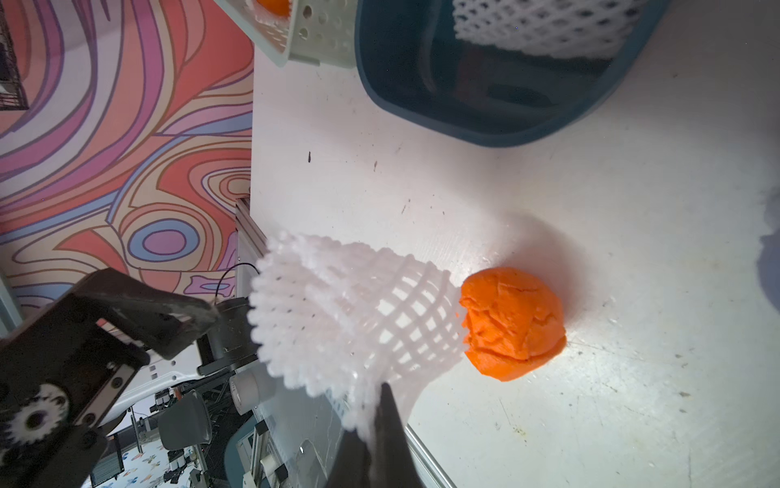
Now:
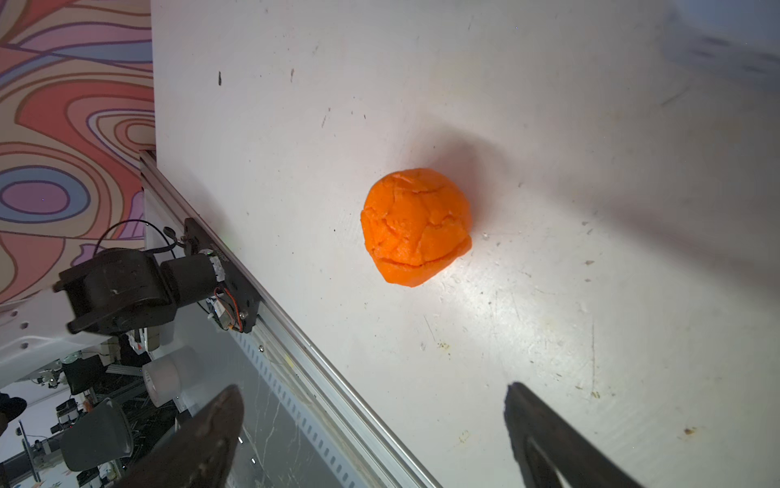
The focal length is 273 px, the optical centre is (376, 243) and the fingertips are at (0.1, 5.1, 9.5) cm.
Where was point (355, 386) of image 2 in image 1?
[425, 443]
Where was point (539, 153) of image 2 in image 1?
[626, 279]
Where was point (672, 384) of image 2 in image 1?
out of view
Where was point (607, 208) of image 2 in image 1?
[705, 349]
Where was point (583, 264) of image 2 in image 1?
[677, 394]
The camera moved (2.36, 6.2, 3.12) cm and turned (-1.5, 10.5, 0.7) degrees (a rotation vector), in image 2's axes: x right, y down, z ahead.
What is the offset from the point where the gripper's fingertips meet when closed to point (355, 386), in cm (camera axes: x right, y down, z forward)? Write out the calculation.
Match in image 1: (425, 443)
Lens distortion: small, but non-square pixels can throw off triangulation
Depth by eye ≈ 28.7 cm
Right of the camera ≈ -2.2 cm
Down from the camera ≈ 14.0 cm
Offset = (right, down, depth) - fingertips = (-2.2, 14.0, 28.7) - (0.1, 5.1, 9.5) = (-2.3, 8.9, 19.2) cm
Between the fingers? no
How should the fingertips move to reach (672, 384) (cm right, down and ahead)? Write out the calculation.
Match in image 1: out of view, so can't triangulate
Depth by eye ≈ 14.0 cm
Right of the camera ≈ 15.2 cm
Down from the camera ≈ 6.8 cm
Offset = (right, down, depth) - fingertips = (15.2, 6.8, 14.0) - (0.1, 5.1, 9.5) = (15.1, 1.7, 4.5) cm
Between the fingers? no
